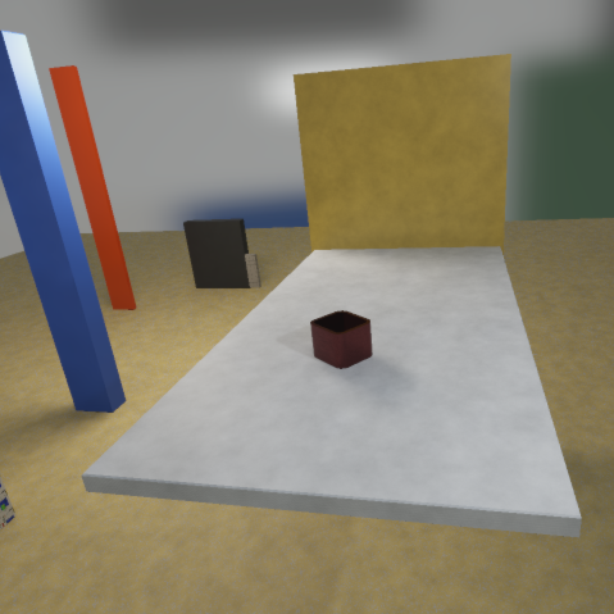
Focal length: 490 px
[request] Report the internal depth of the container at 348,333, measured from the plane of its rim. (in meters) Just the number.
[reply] 0.06
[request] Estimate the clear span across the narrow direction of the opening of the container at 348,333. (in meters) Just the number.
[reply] 0.07
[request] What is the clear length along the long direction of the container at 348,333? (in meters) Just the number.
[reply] 0.08
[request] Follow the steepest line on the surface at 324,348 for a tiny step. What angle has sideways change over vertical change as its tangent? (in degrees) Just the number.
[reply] 0
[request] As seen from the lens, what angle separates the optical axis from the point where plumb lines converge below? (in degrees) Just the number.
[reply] 70
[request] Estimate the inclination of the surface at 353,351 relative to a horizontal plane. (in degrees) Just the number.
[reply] 90
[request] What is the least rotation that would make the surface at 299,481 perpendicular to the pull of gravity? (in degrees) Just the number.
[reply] 0
